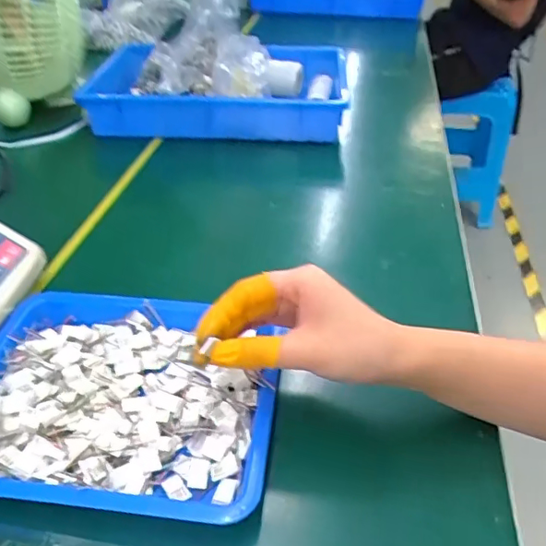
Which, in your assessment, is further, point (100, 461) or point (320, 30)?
point (320, 30)

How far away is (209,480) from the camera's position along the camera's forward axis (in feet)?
1.069

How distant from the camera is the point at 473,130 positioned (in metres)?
2.061

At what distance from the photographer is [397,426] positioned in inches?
14.92

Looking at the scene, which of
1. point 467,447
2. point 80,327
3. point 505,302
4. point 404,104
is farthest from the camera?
point 505,302

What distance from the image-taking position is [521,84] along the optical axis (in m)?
1.739

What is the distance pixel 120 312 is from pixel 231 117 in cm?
35.4

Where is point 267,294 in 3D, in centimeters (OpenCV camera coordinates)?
(-0.3, 1.3, 32.1)

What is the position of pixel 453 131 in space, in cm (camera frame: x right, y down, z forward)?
(69.4, -54.5, 199.7)

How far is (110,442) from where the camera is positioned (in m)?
0.329

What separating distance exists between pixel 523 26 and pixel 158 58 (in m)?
1.232

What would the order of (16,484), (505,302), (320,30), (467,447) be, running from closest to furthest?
(16,484)
(467,447)
(320,30)
(505,302)

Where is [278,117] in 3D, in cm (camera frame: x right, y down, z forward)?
(0.7, -20.0, 66.9)

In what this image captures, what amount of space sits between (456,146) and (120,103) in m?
1.648

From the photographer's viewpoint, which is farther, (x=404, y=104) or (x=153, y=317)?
(x=404, y=104)

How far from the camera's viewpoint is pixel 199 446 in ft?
1.110

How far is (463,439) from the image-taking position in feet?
1.151

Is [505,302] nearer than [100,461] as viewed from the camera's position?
No

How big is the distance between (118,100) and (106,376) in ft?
1.448

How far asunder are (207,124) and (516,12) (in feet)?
3.941

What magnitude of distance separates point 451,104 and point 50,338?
5.159ft

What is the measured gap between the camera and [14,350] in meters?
0.391

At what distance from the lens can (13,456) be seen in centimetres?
31.7
